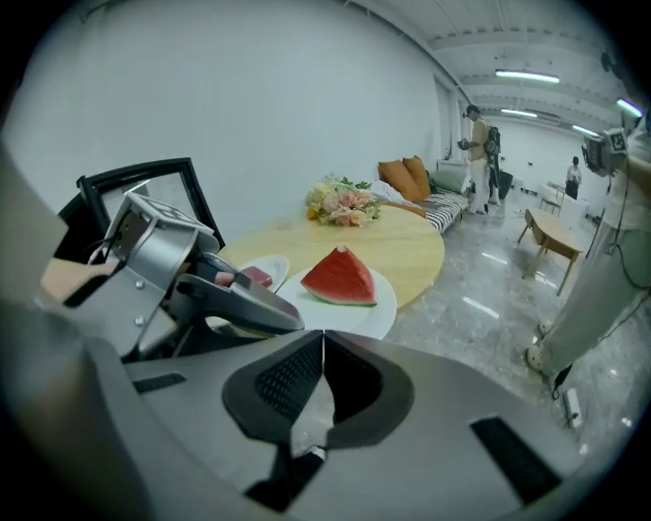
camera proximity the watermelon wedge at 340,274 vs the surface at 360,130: watermelon wedge at 340,274
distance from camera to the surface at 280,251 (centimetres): 34.0
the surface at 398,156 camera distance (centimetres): 141.8
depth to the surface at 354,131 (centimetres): 105.2
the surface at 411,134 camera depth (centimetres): 141.0
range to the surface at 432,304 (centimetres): 85.4
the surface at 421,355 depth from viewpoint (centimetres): 6.5
